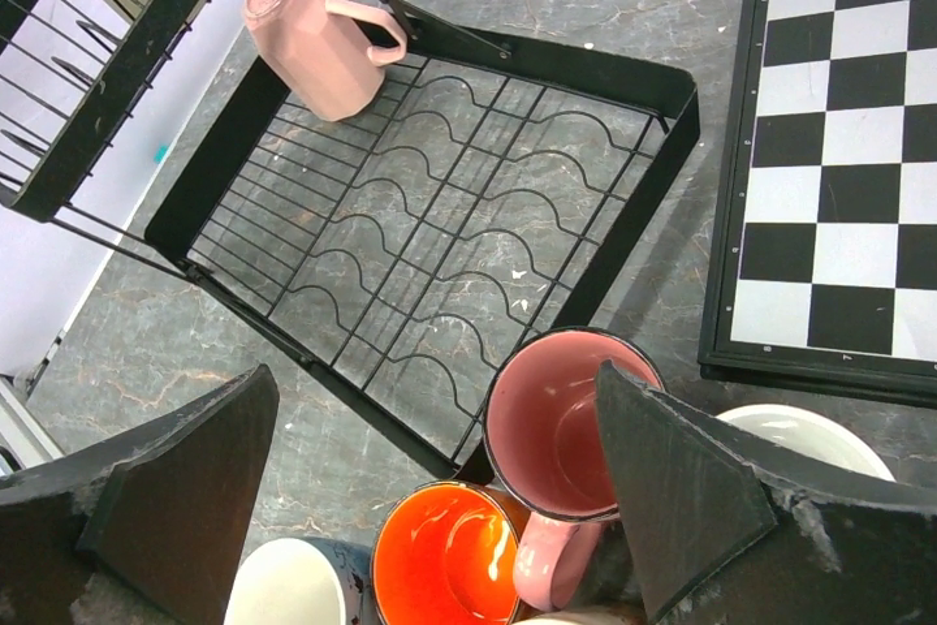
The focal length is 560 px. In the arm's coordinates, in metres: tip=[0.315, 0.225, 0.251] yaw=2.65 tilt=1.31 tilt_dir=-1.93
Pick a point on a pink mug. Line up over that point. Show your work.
Pink mug: pixel (544, 445)
Spot straight below the gripper: (584, 463)
Error right in the picture ≈ -0.014 m
Error up in the picture ≈ 0.006 m
Picture right, in the arm's axes = (cos(yaw), sin(yaw)) = (cos(2.65), sin(2.65)) = (-0.882, 0.472)
Picture up, in the arm's axes = (-sin(yaw), cos(yaw)) = (-0.472, -0.882)
Move = error right × picture right + error up × picture up = -0.014 × (-0.882, 0.472) + 0.006 × (-0.472, -0.882) = (0.010, -0.012) m
Target = tip + move = (0.315, 0.225) + (0.010, -0.012) = (0.325, 0.213) m
Distance to move = √(0.010² + (-0.012)²) = 0.016 m
Lined up before the move (within 0.02 m)? 0.016 < 0.02, so yes
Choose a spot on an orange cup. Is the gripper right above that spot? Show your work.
Orange cup: pixel (448, 541)
Spot straight below the gripper: (584, 463)
Error right in the picture ≈ -0.090 m
Error up in the picture ≈ -0.038 m
Picture right, in the arm's axes = (cos(yaw), sin(yaw)) = (cos(2.65), sin(2.65)) = (-0.882, 0.472)
Picture up, in the arm's axes = (-sin(yaw), cos(yaw)) = (-0.472, -0.882)
Move = error right × picture right + error up × picture up = -0.090 × (-0.882, 0.472) + (-0.038) × (-0.472, -0.882) = (0.097, -0.009) m
Target = tip + move = (0.315, 0.225) + (0.097, -0.009) = (0.412, 0.216) m
Distance to move = √(0.097² + (-0.009)²) = 0.097 m
Lined up (within 0.02 m)? 0.097 ≥ 0.02, so no
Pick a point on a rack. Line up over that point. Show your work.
Rack: pixel (413, 233)
Spot straight below the gripper: (584, 463)
Error right in the picture ≈ -0.123 m
Error up in the picture ≈ 0.187 m
Picture right, in the arm's axes = (cos(yaw), sin(yaw)) = (cos(2.65), sin(2.65)) = (-0.882, 0.472)
Picture up, in the arm's axes = (-sin(yaw), cos(yaw)) = (-0.472, -0.882)
Move = error right × picture right + error up × picture up = -0.123 × (-0.882, 0.472) + 0.187 × (-0.472, -0.882) = (0.020, -0.223) m
Target = tip + move = (0.315, 0.225) + (0.020, -0.223) = (0.335, 0.002) m
Distance to move = √(0.020² + (-0.223)²) = 0.224 m
Lined up before the move (within 0.02 m)? 0.224 ≥ 0.02, so no
